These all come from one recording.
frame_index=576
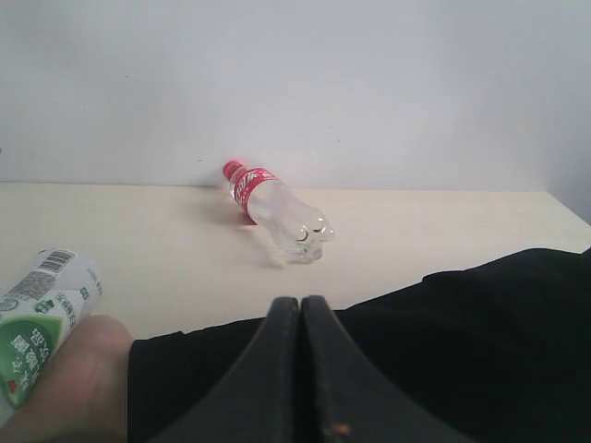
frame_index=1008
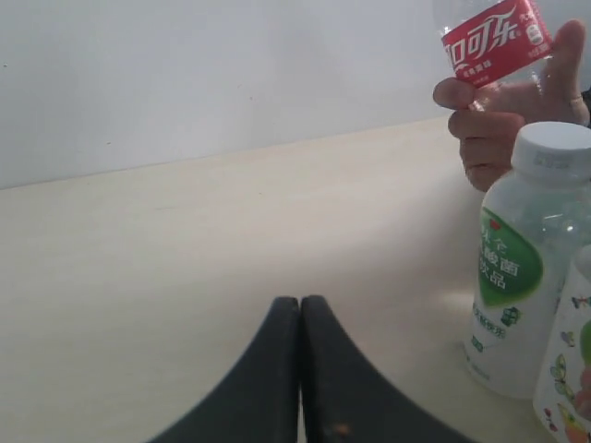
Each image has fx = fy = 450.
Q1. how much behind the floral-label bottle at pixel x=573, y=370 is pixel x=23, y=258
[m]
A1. 0.261

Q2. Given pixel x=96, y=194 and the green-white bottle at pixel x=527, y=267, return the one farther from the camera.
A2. pixel x=96, y=194

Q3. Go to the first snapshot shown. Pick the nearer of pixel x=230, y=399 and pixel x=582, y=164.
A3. pixel x=230, y=399

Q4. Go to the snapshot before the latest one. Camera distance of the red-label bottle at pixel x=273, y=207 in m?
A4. 0.562

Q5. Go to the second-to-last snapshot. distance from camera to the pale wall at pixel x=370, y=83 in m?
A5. 0.633

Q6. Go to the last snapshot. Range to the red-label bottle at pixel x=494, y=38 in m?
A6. 0.273

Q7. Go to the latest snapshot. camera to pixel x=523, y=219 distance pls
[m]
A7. 0.240

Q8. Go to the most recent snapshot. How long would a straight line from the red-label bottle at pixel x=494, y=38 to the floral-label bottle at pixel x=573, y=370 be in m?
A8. 0.189

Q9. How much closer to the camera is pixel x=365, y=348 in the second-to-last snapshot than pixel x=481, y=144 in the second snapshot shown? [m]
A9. 0.081

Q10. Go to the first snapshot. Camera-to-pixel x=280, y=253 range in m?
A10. 0.542

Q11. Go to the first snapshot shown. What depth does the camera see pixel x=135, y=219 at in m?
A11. 0.605

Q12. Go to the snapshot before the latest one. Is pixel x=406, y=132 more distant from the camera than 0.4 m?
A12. Yes.

